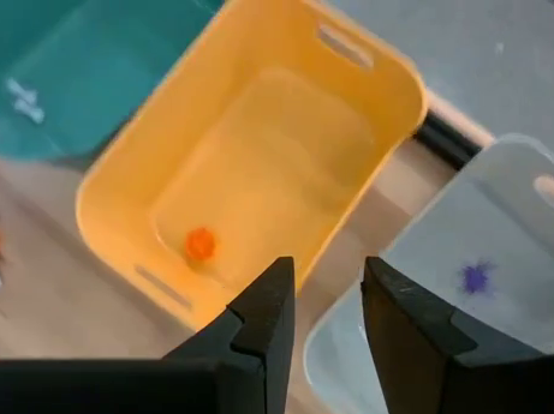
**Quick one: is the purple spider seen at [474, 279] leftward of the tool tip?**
no

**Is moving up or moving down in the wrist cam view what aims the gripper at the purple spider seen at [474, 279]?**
down

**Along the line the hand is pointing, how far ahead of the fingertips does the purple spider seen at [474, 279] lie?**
163 millimeters

